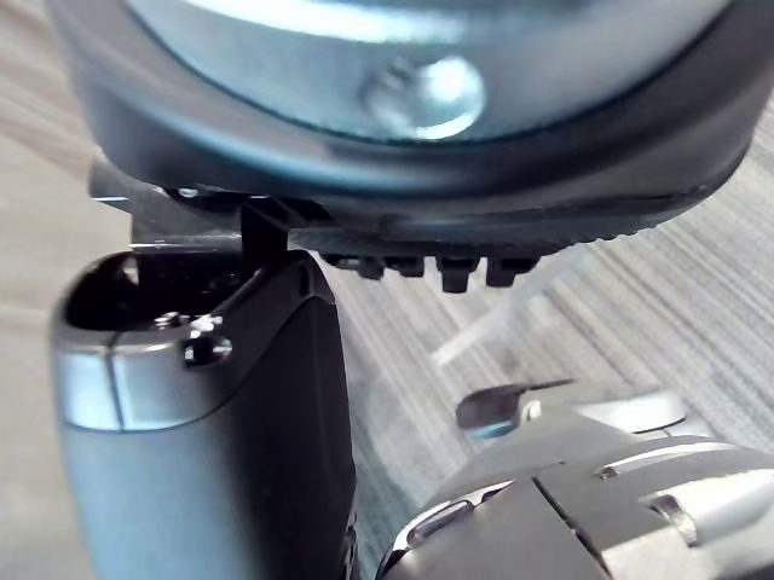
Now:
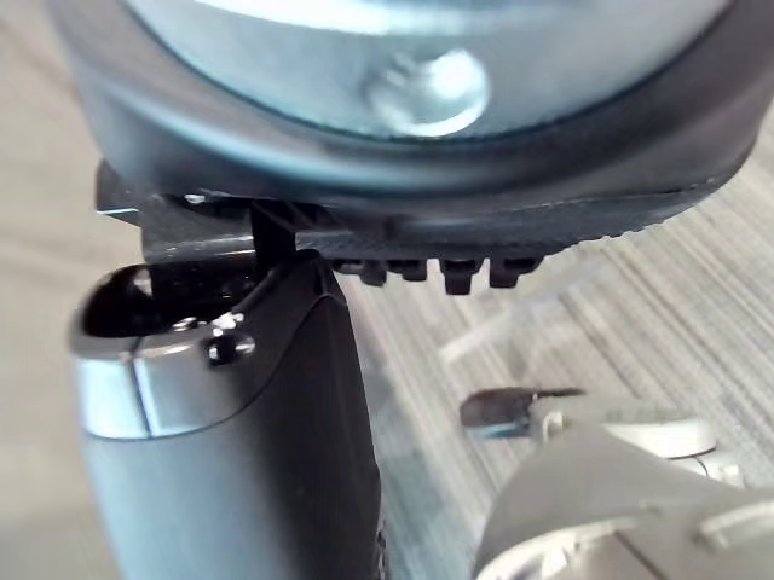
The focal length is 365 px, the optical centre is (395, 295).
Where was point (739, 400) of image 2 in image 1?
[730, 377]
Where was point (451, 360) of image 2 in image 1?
[444, 363]
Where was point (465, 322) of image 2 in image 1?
[454, 324]
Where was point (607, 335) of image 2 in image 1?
[595, 325]
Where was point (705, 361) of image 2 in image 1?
[693, 342]
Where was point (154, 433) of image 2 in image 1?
moved
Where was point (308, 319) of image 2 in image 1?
on the gripper
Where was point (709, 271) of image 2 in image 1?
[688, 252]
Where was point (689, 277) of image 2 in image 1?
[670, 260]
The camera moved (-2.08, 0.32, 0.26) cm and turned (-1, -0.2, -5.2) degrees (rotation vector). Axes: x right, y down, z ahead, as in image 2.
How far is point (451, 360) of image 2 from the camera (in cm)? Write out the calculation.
Same point in image 1: (444, 363)
Lens distortion: small
With the camera's turn undone = (444, 363) rotated by (1, 0.2, 5.2) degrees = (439, 361)
Parallax in x = 439 - 451 = -12 px
Pixels from centre = 439 - 395 = 44 px
Depth = (focal length * move right - pixels from centre * move ahead) / parallax = (365 * (-2.08) - 44 * 0.26) / (-12) = (-759.2 - 11.44) / (-12) = -770.64 / (-12) = 64.2 cm
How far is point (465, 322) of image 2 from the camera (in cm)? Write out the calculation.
Same point in image 1: (454, 324)
Lens distortion: small
With the camera's turn undone = (454, 324) rotated by (1, 0.2, 5.2) degrees = (453, 323)
Parallax in x = 453 - 465 = -12 px
Pixels from centre = 453 - 395 = 58 px
Depth = (focal length * move right - pixels from centre * move ahead) / parallax = (365 * (-2.08) - 58 * 0.26) / (-12) = (-759.2 - 15.08) / (-12) = -774.28 / (-12) = 64.5 cm
